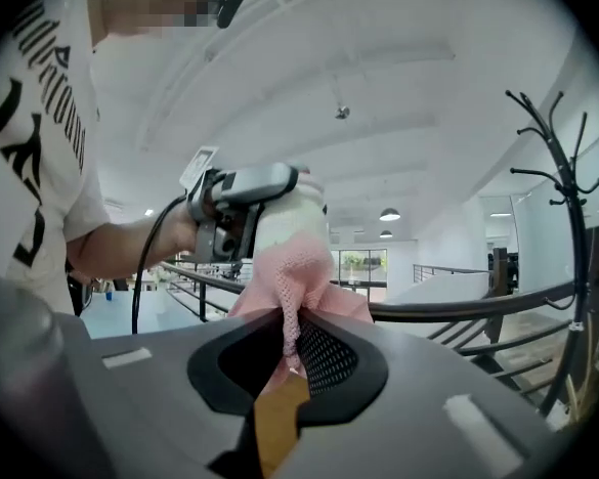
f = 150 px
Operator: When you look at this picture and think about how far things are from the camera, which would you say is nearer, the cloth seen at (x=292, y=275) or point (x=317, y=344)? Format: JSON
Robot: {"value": "point (x=317, y=344)"}
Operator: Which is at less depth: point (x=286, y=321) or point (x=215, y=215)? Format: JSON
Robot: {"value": "point (x=286, y=321)"}
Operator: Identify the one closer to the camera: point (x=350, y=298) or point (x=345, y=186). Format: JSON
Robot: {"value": "point (x=350, y=298)"}
